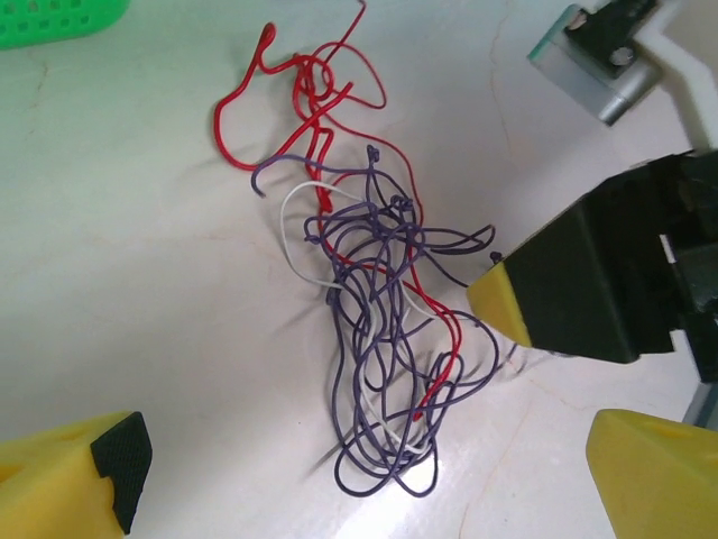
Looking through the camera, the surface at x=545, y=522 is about 221 millimeters away.
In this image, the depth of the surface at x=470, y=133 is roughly 292 millimeters.
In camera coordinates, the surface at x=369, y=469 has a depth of 189 millimeters.
